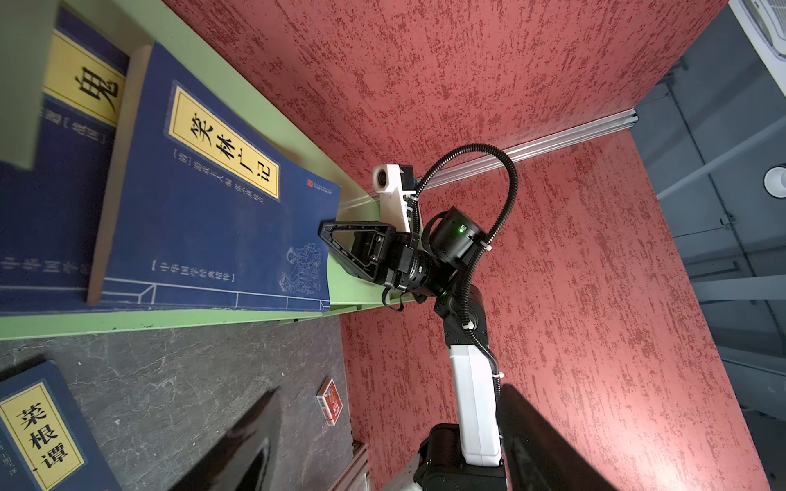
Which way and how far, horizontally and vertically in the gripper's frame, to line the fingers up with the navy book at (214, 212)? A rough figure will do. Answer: 11cm to the left, 3cm up
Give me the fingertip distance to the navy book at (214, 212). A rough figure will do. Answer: approx. 15cm
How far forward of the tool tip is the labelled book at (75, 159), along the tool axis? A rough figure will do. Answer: approx. 6cm
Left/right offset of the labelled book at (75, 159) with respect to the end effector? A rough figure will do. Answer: 14cm to the left
